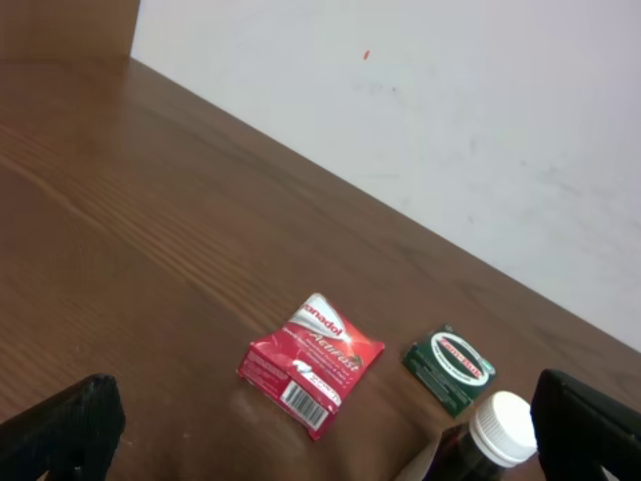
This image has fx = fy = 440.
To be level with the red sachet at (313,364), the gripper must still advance 149 millimetres.
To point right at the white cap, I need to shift 84 millimetres to the right and 99 millimetres down.
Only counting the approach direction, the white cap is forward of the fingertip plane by 72 millimetres.
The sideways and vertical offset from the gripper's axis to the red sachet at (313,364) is 2 millimetres to the left and 125 millimetres down.
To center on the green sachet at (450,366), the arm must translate right.
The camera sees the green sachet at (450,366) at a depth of 356 millimetres.
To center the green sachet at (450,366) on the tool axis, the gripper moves 110 millimetres to the right and 177 millimetres down.
